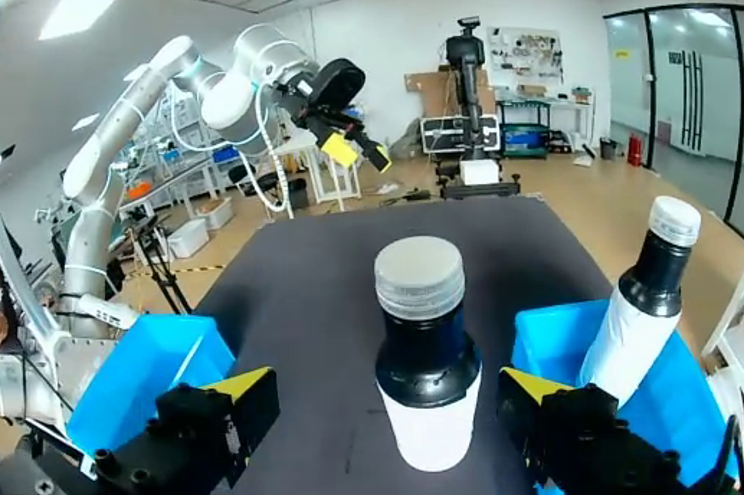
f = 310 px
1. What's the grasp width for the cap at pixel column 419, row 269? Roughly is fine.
About 4 centimeters, judging by the image.
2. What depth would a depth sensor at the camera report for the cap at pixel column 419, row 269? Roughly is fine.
About 13 centimeters from the camera.
